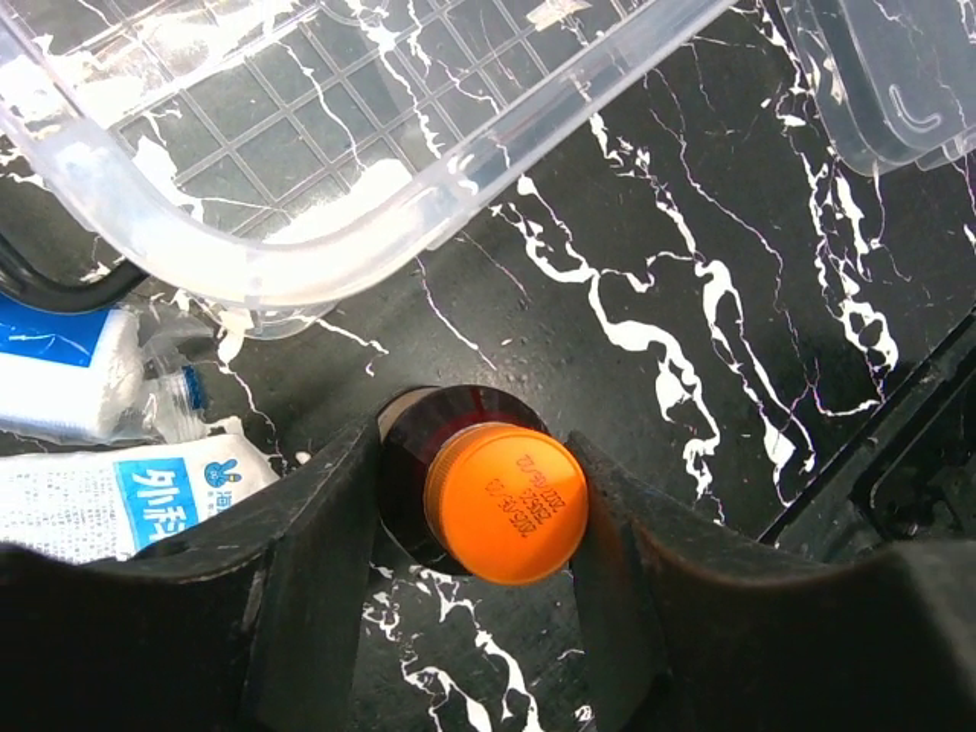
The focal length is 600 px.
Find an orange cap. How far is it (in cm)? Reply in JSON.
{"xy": [507, 488], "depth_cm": 10.6}
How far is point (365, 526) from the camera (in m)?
0.13
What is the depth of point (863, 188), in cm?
27.7
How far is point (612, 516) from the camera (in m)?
0.09
